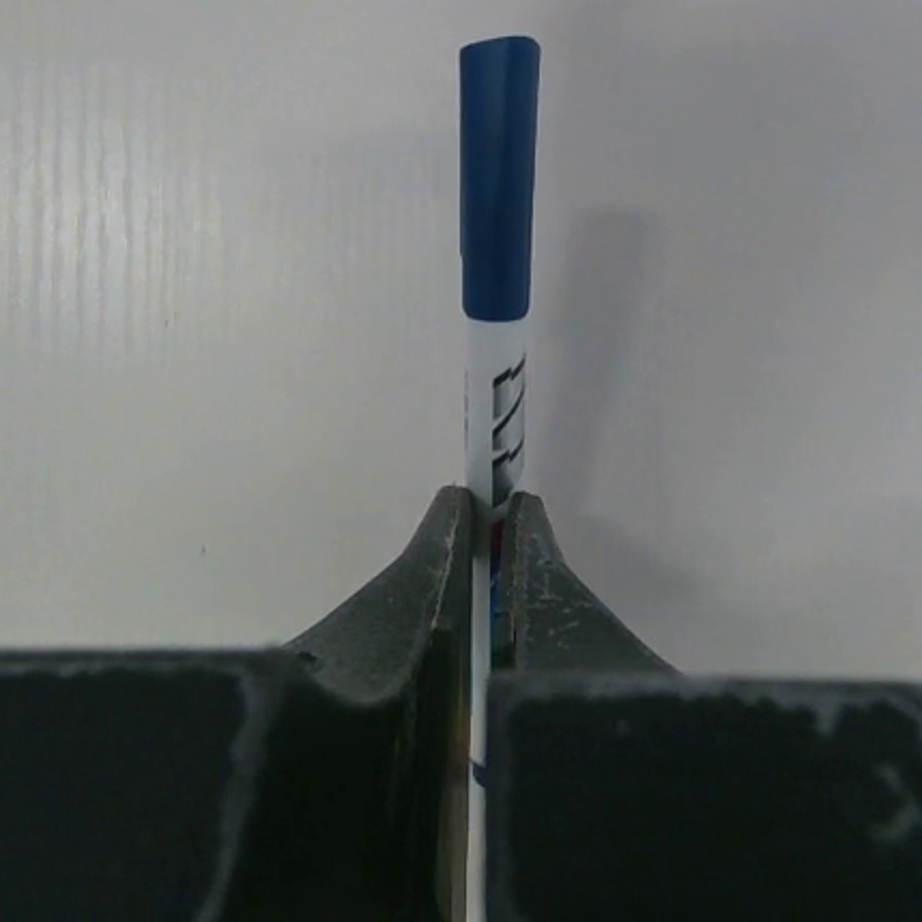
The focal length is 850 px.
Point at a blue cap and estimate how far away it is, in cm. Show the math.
Position in the image: (499, 71)
Edges: (499, 39), (499, 321)
Span in pixels = 321 - 39 = 282 px
Actual span: about 4.5 cm
Distance from the camera = focal length * actual span / span in pixels = 850 * 4.5 / 282 = 13.6 cm
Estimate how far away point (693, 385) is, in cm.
18.1
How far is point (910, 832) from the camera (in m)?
0.030
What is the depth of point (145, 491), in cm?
17.1
